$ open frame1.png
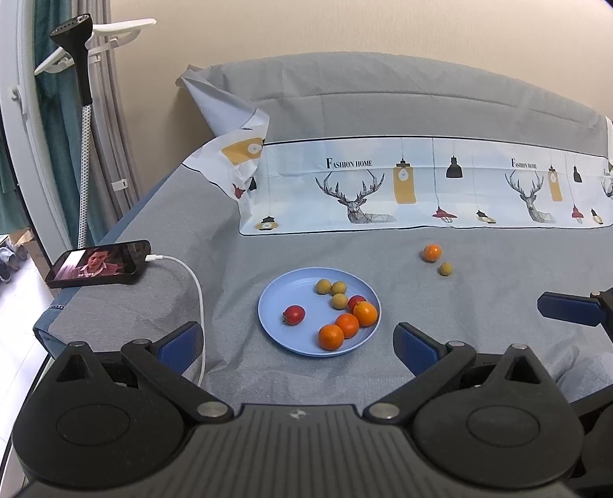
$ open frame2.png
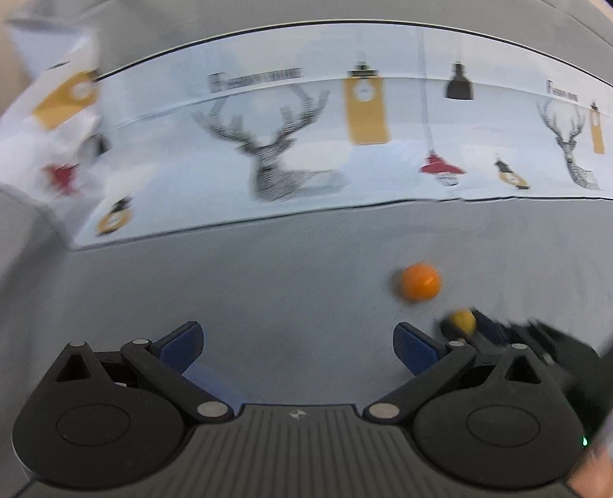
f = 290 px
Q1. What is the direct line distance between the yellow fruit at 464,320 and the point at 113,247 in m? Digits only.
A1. 0.401

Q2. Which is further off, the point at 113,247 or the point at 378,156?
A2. point at 378,156

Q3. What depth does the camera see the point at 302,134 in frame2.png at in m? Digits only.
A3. 0.405

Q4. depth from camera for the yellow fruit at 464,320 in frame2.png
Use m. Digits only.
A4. 0.228

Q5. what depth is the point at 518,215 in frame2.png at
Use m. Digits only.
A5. 0.328

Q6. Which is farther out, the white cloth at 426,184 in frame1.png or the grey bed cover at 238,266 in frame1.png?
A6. white cloth

